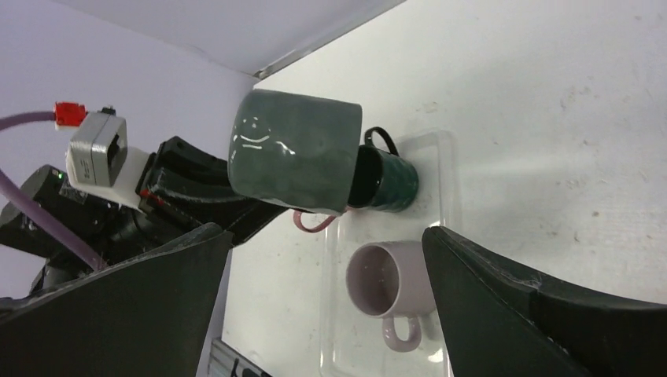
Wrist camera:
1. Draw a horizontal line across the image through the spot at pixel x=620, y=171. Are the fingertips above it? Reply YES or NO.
NO
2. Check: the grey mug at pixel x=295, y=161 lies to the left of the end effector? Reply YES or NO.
YES
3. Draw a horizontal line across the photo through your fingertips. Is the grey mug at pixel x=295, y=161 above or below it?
above
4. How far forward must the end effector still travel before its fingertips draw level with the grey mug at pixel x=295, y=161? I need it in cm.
8.2
